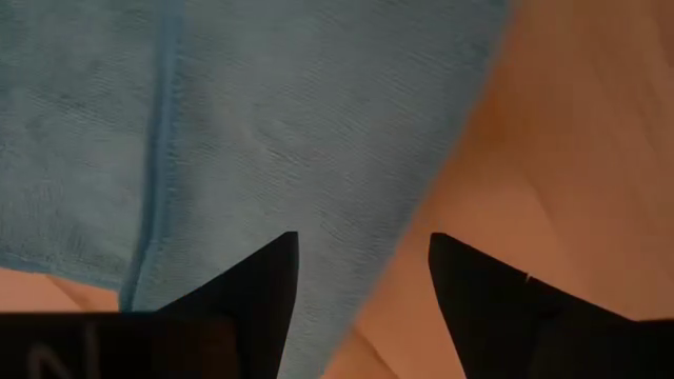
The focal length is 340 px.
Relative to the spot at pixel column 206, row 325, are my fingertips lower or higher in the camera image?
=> In the camera image, the fingertips appear higher than the spot at pixel column 206, row 325.
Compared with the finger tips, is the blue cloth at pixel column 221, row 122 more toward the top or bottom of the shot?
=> The blue cloth at pixel column 221, row 122 is nearer the top of the shot than the finger tips.
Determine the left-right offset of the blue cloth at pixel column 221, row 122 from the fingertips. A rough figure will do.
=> 5 centimetres to the left or so.
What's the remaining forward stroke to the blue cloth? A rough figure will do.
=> Still 3 centimetres.
